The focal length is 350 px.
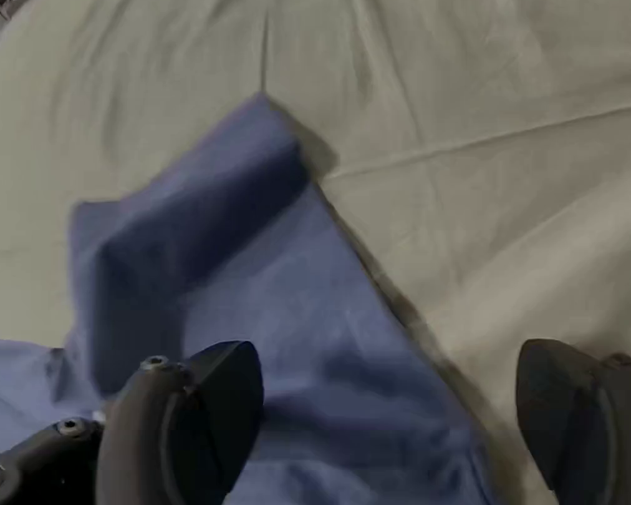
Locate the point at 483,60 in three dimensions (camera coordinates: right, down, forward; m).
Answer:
(0.082, -0.095, 0.144)

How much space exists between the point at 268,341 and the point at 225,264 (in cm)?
4.2

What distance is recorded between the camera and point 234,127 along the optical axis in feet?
0.578

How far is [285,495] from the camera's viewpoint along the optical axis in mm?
134

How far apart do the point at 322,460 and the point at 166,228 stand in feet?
0.409

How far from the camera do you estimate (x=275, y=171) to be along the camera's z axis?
0.162 m

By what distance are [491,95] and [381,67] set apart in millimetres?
59

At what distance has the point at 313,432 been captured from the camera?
5.15 inches

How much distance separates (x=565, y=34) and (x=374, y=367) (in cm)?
19.3

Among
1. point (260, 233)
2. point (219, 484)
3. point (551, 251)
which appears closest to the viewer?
point (219, 484)

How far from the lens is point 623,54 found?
11.6 cm

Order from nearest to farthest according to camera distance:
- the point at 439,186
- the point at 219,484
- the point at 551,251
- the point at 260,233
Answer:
the point at 219,484
the point at 551,251
the point at 439,186
the point at 260,233

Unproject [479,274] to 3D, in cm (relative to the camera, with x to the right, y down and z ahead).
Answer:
(6.1, 1.0, 12.4)

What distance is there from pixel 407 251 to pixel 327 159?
0.057 metres

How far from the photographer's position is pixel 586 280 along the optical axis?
0.108 meters

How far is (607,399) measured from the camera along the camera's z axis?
0.176 feet

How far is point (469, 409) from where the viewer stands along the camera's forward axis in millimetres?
115

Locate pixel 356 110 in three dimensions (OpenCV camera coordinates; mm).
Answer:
(18, -68, 160)

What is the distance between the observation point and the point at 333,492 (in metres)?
0.126

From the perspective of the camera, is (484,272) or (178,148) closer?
(484,272)

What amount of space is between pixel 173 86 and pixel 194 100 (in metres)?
0.030

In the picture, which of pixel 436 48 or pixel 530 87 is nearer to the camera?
pixel 530 87
